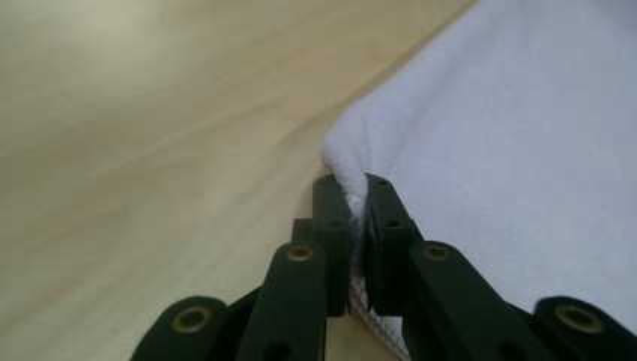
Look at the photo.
Prompt: Estimate the camera's range to the spot at pixel (236, 283).
Response: About 112 mm

Prompt: How far is the spot at pixel (428, 294) from me, looking through this camera?
Response: About 61 mm

Prompt: Need depth of the spot at pixel (99, 133) from the camera.
Response: About 124 mm

Prompt: Can you tell how far the spot at pixel (406, 56) is from the camera?
Response: About 197 mm

Prompt: Is the spot at pixel (413, 45) further away from the camera than the spot at pixel (341, 208)?
Response: Yes

